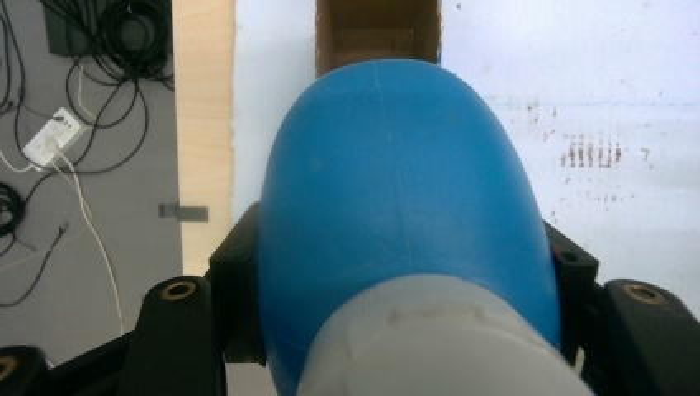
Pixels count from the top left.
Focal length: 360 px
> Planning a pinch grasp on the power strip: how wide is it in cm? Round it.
10
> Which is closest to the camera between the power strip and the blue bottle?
blue bottle
